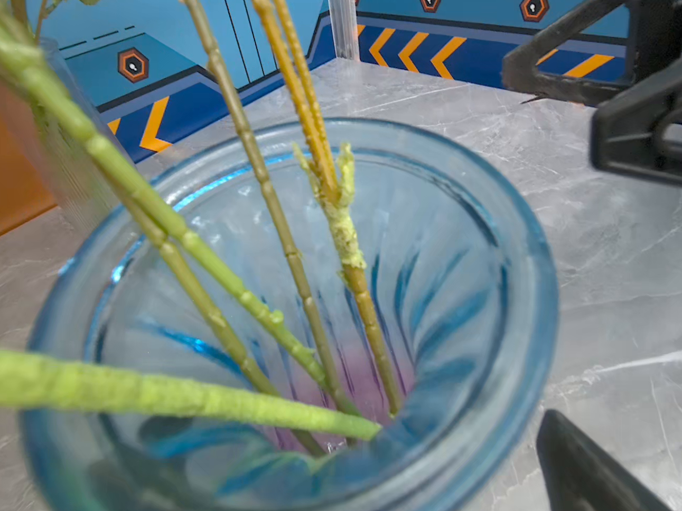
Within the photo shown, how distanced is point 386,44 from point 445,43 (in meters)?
0.148

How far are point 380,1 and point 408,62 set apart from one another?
0.128m

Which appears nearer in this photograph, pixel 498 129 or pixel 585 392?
pixel 585 392

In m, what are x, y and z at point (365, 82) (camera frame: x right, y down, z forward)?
(0.048, -0.318, 0.671)

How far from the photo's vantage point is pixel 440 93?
600mm

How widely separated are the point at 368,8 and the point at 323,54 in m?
0.139

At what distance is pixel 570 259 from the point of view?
33.2 centimetres

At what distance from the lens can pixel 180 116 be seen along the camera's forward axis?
2.063 ft

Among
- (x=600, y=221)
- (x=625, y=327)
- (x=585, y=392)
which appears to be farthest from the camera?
(x=600, y=221)

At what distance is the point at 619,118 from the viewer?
0.258 feet

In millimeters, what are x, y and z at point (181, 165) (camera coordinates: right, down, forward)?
(-45, -24, 103)

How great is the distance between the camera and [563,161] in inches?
16.96

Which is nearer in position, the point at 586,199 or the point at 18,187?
the point at 586,199

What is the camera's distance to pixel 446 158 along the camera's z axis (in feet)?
0.289

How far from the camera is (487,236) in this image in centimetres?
7.5

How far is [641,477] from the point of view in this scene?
220 millimetres

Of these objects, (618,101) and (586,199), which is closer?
(618,101)

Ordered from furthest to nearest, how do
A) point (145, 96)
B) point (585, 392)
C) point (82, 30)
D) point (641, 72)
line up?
point (145, 96)
point (82, 30)
point (585, 392)
point (641, 72)

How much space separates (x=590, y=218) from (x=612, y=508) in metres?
0.373

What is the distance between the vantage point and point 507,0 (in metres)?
0.556

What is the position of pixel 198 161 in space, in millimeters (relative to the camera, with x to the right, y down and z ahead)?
(-41, -26, 105)

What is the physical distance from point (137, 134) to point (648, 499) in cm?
69.1
